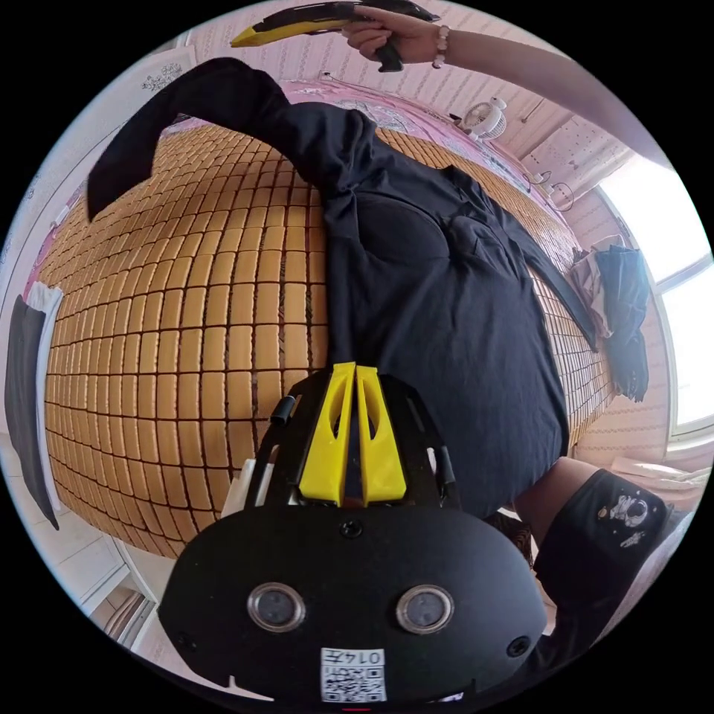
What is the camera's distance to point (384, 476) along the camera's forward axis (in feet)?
0.213

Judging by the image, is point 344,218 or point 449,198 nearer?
point 344,218

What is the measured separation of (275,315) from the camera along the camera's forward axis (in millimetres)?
180

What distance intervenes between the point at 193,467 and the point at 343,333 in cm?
18.1

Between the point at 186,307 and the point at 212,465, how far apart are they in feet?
0.488

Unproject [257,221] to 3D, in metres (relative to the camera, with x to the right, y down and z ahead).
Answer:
(-0.120, -0.168, 0.195)

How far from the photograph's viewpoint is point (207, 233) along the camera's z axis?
0.579ft

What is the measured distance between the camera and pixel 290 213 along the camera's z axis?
20.7 cm

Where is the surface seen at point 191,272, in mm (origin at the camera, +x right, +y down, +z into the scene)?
(-176, -96, 164)

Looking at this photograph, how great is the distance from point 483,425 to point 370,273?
0.206m

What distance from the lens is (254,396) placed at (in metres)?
0.163

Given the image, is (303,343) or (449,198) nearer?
(303,343)

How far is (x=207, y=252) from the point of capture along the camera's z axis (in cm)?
17.2

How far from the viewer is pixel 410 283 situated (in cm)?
19.3

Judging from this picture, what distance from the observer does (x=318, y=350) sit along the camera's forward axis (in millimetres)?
184

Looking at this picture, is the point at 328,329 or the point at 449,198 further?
the point at 449,198

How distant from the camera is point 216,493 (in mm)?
137

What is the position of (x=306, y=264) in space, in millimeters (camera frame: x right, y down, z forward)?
(-56, -103, 198)

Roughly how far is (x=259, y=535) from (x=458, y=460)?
0.691 feet

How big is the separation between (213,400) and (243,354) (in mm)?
48

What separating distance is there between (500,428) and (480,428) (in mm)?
40
